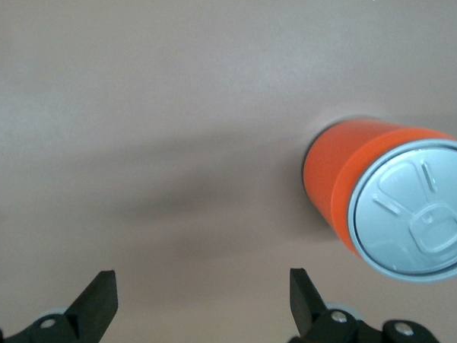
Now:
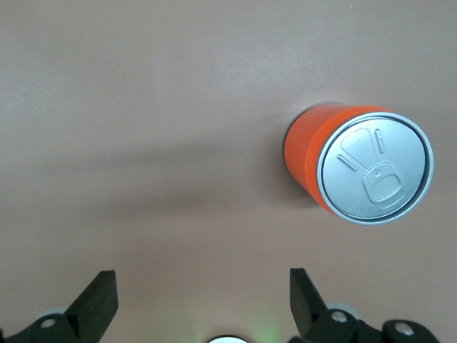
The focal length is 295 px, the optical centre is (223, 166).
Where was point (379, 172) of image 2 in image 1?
[431, 216]
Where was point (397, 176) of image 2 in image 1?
[456, 219]
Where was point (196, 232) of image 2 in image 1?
[207, 271]
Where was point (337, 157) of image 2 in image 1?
[373, 199]
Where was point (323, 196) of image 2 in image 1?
[356, 246]
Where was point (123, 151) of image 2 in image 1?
[119, 186]
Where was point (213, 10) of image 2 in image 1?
[209, 18]
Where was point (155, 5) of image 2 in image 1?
[142, 18]
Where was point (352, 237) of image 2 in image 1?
hidden
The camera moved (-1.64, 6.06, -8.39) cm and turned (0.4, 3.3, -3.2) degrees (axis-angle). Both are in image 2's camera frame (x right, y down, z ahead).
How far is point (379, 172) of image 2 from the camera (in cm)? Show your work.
Match in image 1: (431, 216)
Lens distortion: small
Corrected for the turn = (431, 216) rotated by (-0.4, -3.3, 3.2) degrees = (404, 227)
Parallax in y = 227 - 172 = 55 px
Pixels from centre = 227 - 166 = 61 px
Depth = (focal length * move down - pixels from centre * move ahead) / parallax = (295 * 6.06 - 61 * (-8.39)) / 55 = (1787.7 - (-511.79)) / 55 = 2299.49 / 55 = 41.8 cm
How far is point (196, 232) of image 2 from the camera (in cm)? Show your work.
Match in image 1: (207, 271)
Lens distortion: small
Corrected for the turn = (207, 271) rotated by (-0.4, -3.3, 3.2) degrees = (184, 272)
Parallax in y = 272 - 232 = 40 px
Pixels from centre = 272 - 166 = 106 px
Depth = (focal length * move down - pixels from centre * move ahead) / parallax = (295 * 6.06 - 106 * (-8.39)) / 40 = (1787.7 - (-889.34)) / 40 = 2677.04 / 40 = 66.9 cm
